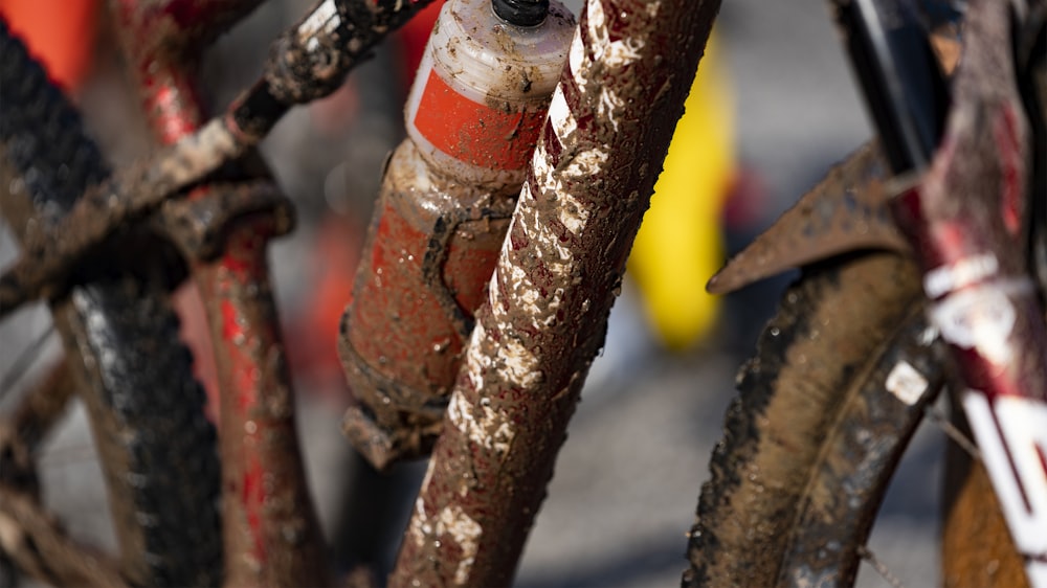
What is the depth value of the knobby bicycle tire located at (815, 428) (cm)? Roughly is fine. 103 centimetres
